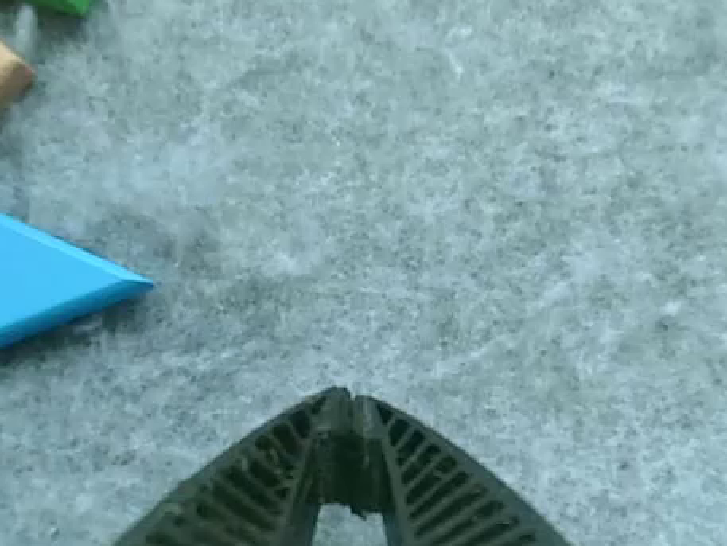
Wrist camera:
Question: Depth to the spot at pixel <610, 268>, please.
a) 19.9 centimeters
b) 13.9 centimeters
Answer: b

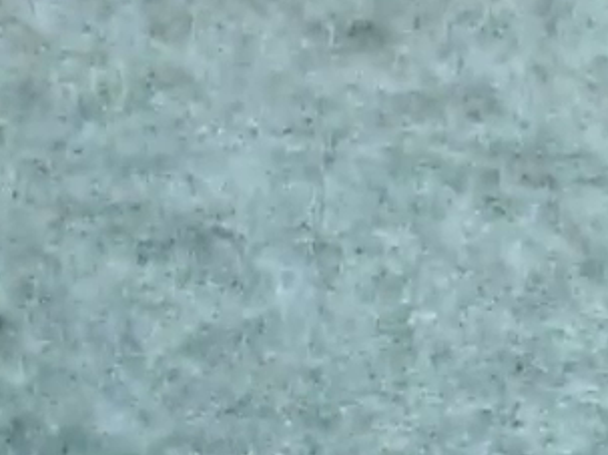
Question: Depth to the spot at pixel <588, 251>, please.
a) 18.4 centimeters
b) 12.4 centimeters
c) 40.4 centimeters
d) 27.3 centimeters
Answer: a

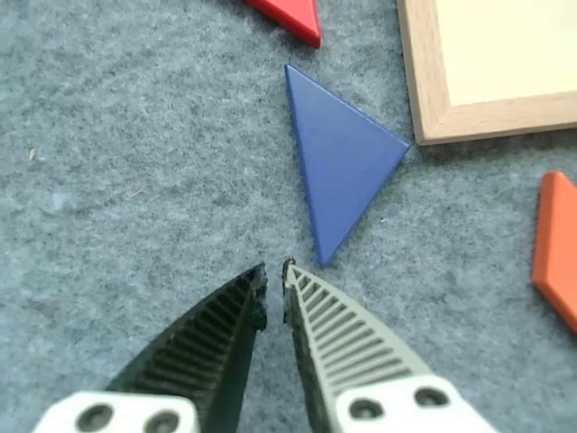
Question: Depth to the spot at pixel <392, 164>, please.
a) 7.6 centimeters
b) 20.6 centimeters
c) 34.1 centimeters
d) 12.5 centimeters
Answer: d

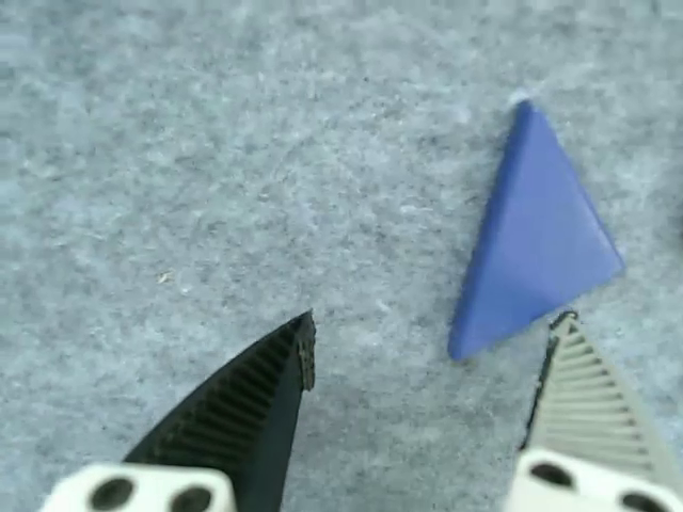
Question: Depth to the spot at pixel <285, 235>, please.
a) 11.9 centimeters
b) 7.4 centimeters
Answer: a

